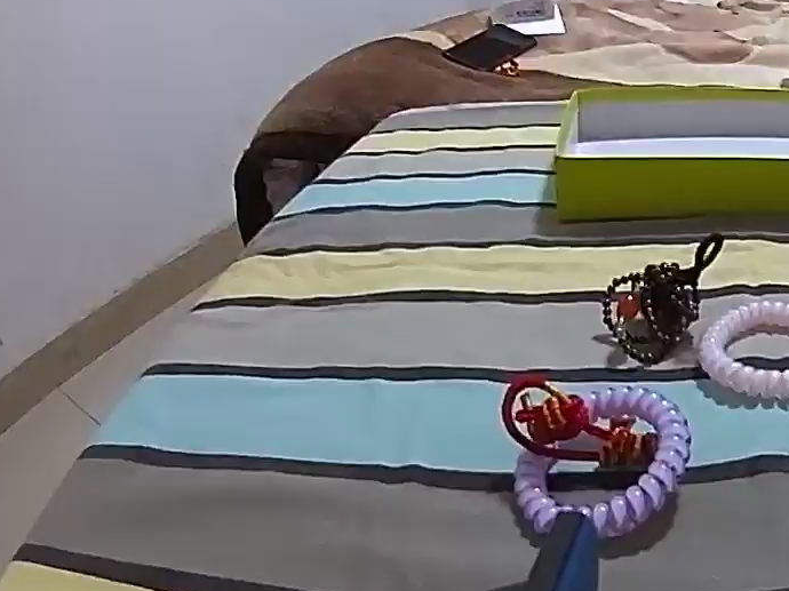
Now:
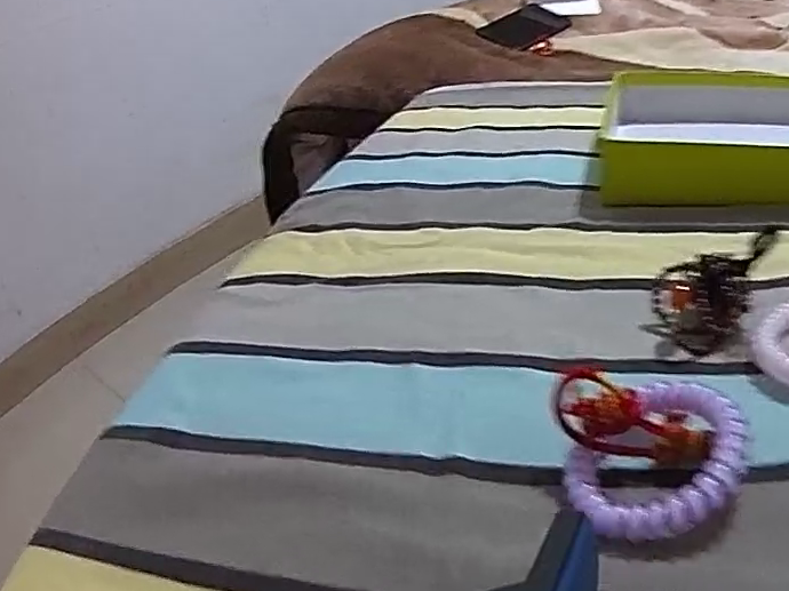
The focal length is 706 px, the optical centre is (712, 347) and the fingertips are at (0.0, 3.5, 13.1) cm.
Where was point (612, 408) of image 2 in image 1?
[557, 414]
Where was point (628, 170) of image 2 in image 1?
[584, 186]
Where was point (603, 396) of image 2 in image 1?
[549, 403]
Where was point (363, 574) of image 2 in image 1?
[325, 578]
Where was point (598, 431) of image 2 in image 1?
[547, 437]
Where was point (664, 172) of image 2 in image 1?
[620, 186]
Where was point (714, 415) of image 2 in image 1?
[657, 419]
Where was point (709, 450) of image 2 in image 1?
[653, 453]
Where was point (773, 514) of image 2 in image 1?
[715, 512]
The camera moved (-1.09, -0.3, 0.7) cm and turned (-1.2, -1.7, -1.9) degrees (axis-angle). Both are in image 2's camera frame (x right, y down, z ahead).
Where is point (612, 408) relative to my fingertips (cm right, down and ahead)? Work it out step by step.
In image 1: (557, 414)
Lens distortion: too large to triangulate
Estimated depth ≈ 18.4 cm
Right of the camera = (x - centre x) * depth / focal length = (612 - 712) * 18.4 / 706 = -2.6 cm
Down from the camera = (y - centre y) * depth / focal length = (408 - 347) * 18.4 / 706 = 1.6 cm
From the fingertips = (right, down, depth) - fingertips = (-2.6, 1.6, 18.4) - (0.0, 3.5, 13.1) = (-2.6, -1.9, 5.3) cm
Between the fingers? no
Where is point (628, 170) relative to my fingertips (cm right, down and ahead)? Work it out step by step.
In image 1: (584, 186)
Lens distortion: too large to triangulate
Estimated depth ≈ 33.1 cm
Right of the camera ≈ -4.1 cm
Down from the camera ≈ -8.5 cm
From the fingertips = (right, down, depth) - fingertips = (-4.1, -8.5, 33.1) - (0.0, 3.5, 13.1) = (-4.1, -12.0, 20.0) cm
Between the fingers? no
